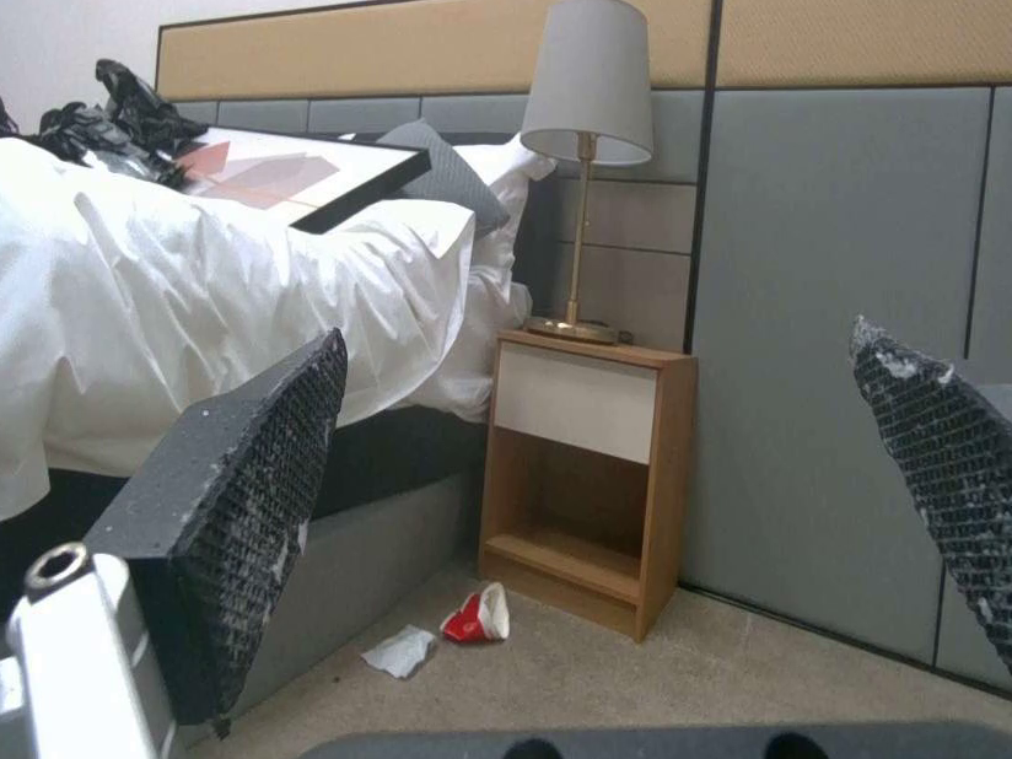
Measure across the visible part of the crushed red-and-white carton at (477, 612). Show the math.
Real span ≈ 11.0 cm
Edge pixels: (452, 614), (507, 610)
Span in the image = √((507 − 452)² + (614 − 610)²) = 55 px
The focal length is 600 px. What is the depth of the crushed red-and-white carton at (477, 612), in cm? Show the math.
Distance = focal length × real span ÷ span in the image = 600 × 11.0 ÷ 55 = 120.0 cm
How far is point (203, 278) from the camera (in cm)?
74.1
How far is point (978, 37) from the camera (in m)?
1.204
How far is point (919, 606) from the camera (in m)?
1.249
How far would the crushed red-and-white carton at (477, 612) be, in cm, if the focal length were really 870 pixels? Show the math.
Distance = focal length × real span ÷ span in the image = 870 × 11.0 ÷ 55 = 174.0 cm
